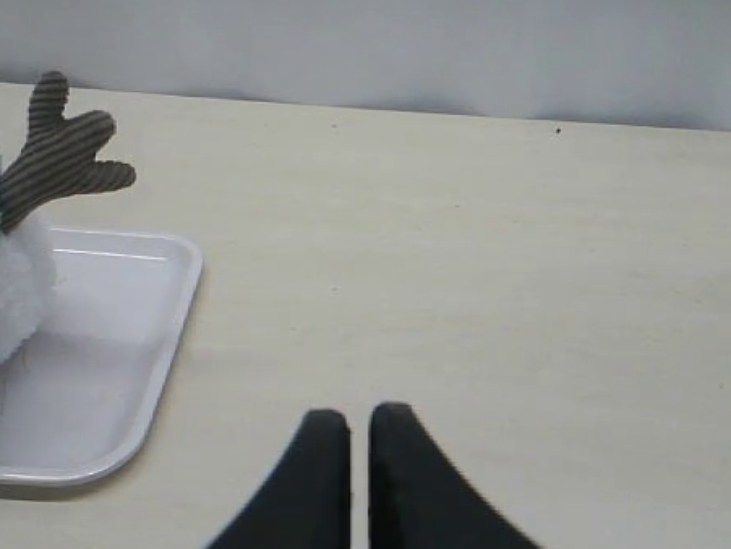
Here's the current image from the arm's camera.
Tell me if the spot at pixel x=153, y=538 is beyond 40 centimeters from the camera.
Nope.
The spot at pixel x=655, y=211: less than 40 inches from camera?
Yep.
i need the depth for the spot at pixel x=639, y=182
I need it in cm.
62.0 centimeters.
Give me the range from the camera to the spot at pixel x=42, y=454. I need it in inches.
13.6 inches.
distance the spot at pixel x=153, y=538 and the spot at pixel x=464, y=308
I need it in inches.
8.8 inches.
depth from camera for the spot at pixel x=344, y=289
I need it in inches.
18.6 inches.
